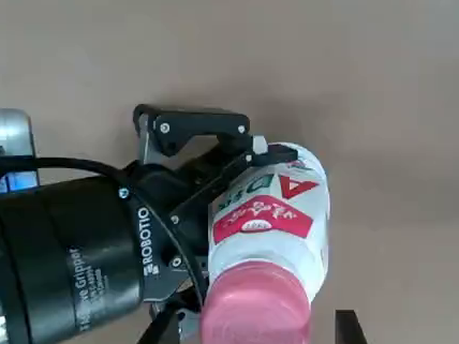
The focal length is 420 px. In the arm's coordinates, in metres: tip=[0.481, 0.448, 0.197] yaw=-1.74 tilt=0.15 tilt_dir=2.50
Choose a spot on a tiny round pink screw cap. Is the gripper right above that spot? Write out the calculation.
Tiny round pink screw cap: pixel (256, 333)
Going straight down, the gripper lands at: (259, 323)
Error right in the image ≈ 0.000 m
Error up in the image ≈ 0.003 m
Image right, in the arm's axes = (cos(yaw), sin(yaw)) = (cos(-1.74), sin(-1.74)) = (-0.168, -0.986)
Image up, in the arm's axes = (-sin(yaw), cos(yaw)) = (0.986, -0.168)
Move = error right × image right + error up × image up = 0.000 × (-0.168, -0.986) + 0.003 × (0.986, -0.168) = (0.003, -0.001) m
Target = tip + move = (0.481, 0.448) + (0.003, -0.001) = (0.484, 0.447) m
Length of the move = √(0.003² + (-0.001)²) = 0.003 m
Lined up (within 0.02 m)? 0.003 < 0.02, so yes
